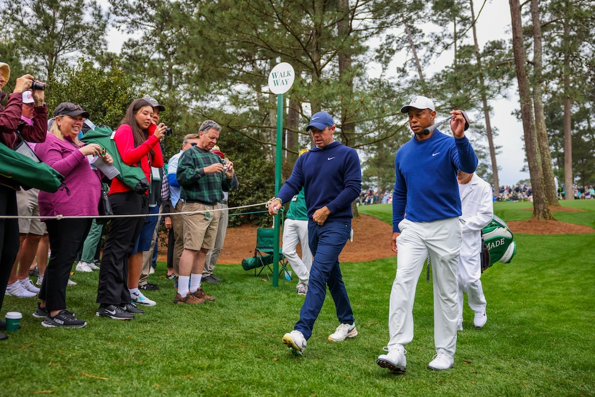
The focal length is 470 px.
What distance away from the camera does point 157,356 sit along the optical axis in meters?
3.40

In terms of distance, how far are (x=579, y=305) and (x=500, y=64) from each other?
9264 mm

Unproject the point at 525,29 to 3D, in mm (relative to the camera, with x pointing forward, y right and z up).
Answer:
(26000, 12502, 9262)

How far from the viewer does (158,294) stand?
20.3 feet

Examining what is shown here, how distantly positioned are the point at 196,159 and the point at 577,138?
56.8 meters

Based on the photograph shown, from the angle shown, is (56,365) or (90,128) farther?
(90,128)

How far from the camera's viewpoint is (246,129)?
1481cm

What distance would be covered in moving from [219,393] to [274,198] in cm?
208

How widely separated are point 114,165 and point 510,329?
4.63 m

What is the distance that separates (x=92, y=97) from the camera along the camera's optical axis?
33.4ft

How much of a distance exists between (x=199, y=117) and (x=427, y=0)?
270 inches

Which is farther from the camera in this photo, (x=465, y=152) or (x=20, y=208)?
(x=20, y=208)

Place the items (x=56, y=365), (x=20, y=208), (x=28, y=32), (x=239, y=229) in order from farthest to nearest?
(x=28, y=32) > (x=239, y=229) > (x=20, y=208) > (x=56, y=365)

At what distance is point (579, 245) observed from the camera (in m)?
12.9

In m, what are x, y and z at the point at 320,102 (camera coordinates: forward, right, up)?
(10.74, 0.52, 2.17)

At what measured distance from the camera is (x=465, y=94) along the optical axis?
1098cm

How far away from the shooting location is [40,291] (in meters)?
4.31

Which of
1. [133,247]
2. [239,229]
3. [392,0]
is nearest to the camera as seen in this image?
[133,247]

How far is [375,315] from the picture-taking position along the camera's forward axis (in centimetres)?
580

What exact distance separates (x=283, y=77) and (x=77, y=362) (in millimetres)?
5454

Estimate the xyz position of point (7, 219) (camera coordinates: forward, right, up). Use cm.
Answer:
(359, -219, -16)

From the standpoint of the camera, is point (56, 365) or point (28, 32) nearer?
point (56, 365)

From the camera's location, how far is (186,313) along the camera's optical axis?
5070 mm
